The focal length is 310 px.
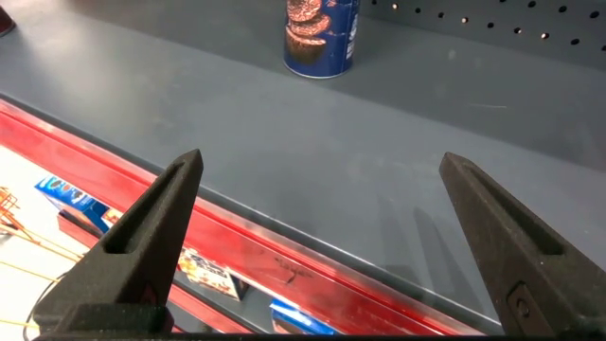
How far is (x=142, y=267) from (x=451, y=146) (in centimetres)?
21.6

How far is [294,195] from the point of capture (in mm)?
198

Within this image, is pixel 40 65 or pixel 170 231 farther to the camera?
pixel 40 65

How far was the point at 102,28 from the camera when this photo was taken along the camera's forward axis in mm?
318

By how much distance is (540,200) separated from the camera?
19.9 centimetres

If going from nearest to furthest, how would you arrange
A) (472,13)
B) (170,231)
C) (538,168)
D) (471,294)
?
1. (170,231)
2. (471,294)
3. (538,168)
4. (472,13)

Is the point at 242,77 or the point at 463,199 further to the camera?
the point at 242,77

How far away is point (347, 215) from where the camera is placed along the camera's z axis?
0.623 ft

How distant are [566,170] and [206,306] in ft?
1.652

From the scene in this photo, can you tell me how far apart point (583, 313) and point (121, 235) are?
10.7 centimetres

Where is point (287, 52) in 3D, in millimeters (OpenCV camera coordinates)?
(-12, -104, 273)

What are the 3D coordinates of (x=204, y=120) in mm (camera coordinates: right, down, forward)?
(-74, -38, 237)

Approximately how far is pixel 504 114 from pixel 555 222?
97 millimetres

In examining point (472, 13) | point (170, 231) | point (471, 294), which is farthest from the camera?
point (472, 13)

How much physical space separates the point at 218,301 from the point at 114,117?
1.208 ft

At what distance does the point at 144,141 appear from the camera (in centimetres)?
22.3

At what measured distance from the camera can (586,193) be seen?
0.202 meters

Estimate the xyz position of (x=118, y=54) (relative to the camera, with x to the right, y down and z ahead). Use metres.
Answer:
(-0.171, -0.108, 0.289)

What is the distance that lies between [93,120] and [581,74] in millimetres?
421

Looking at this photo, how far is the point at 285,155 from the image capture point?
0.714 feet

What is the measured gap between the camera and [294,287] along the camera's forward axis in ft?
0.582

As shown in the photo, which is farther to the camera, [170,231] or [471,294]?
[471,294]

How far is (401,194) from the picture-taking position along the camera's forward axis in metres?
0.200
